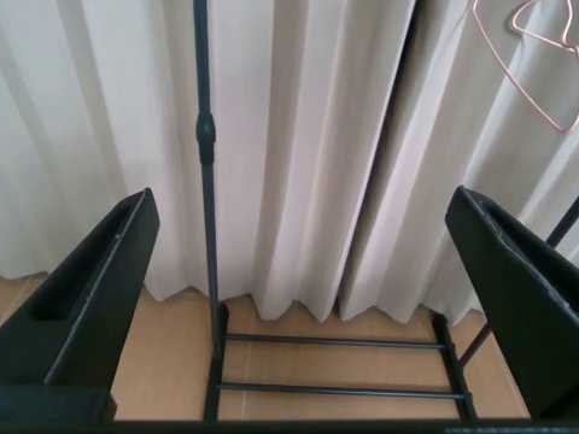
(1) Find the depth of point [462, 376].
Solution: ~1.26 m
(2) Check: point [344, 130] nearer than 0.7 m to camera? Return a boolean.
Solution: false
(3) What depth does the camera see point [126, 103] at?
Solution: ~0.87 m
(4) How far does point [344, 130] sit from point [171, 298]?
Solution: ~0.89 m
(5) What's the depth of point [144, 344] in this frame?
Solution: ~1.28 m
